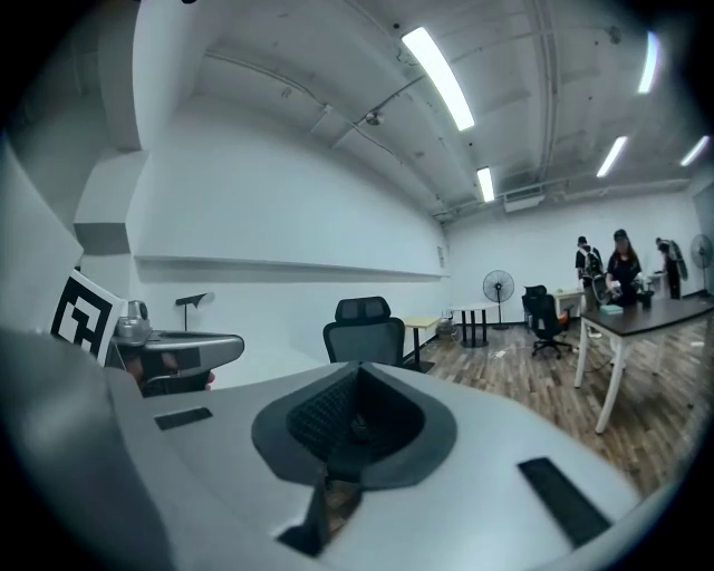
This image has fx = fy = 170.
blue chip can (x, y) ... Blue chip can not found.
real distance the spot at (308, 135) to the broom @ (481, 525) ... Not in this picture.
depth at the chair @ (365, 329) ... 1.05 meters.
